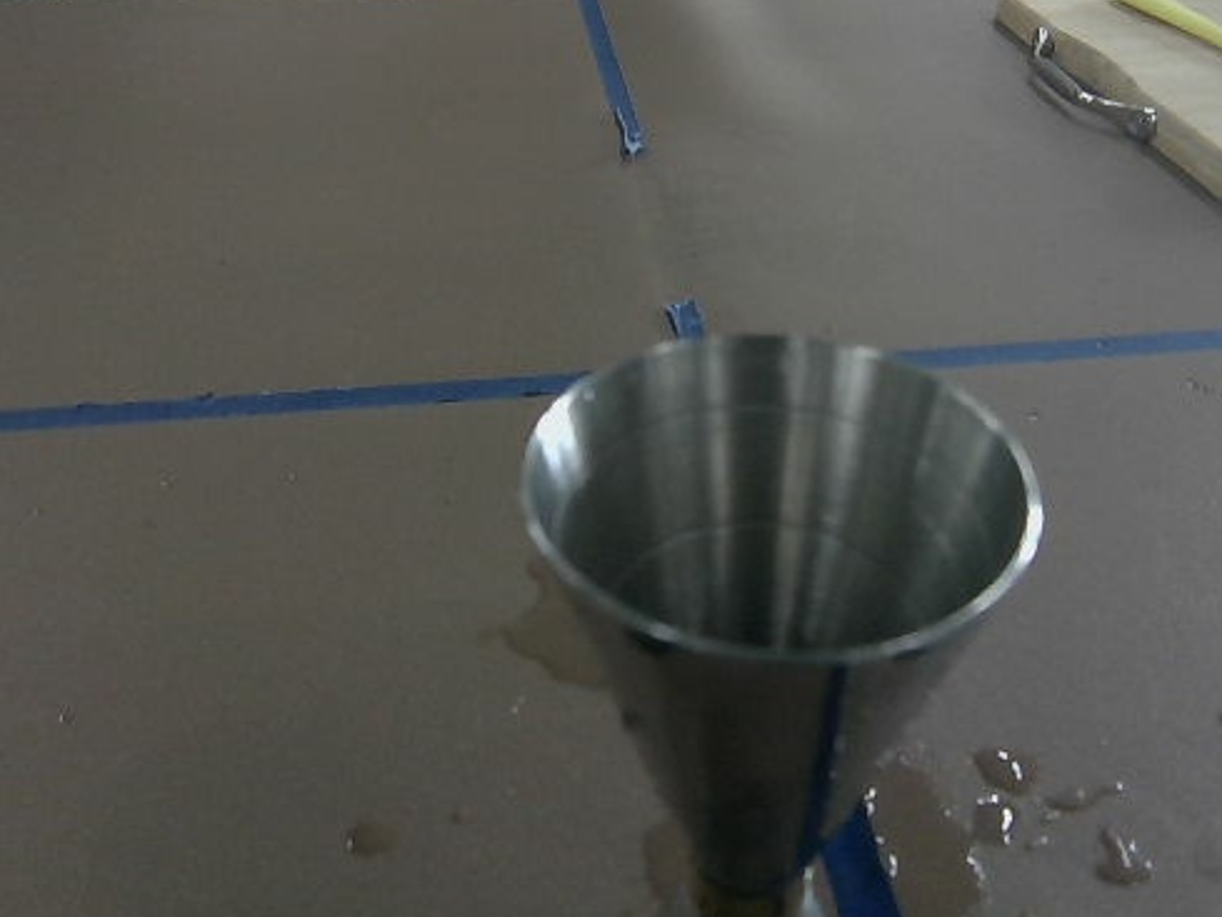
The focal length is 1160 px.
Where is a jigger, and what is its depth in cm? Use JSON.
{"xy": [780, 525], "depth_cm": 13.0}
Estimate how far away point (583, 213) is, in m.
0.414
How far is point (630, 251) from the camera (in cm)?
39.1
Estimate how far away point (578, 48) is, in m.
0.563
